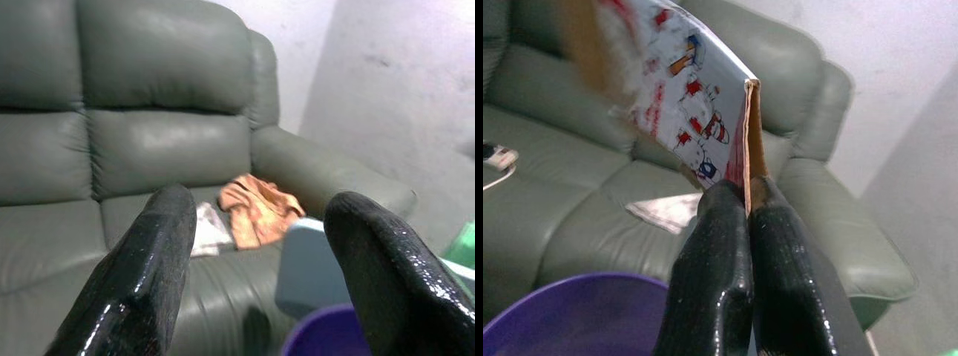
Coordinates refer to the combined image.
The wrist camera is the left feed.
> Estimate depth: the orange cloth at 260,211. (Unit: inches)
34.1 inches.
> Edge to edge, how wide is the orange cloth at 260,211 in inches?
7.9 inches.
